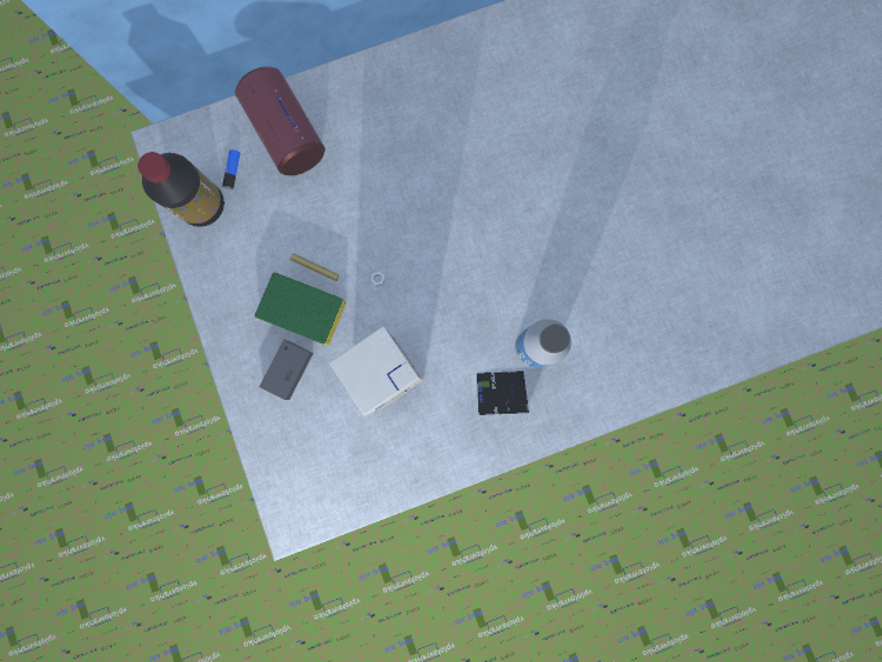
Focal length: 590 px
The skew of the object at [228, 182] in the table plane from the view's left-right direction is 81°.
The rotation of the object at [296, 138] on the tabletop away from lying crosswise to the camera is 60°.
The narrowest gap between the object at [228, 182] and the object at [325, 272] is 0.118 m.
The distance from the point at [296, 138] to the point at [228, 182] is 0.119 m.
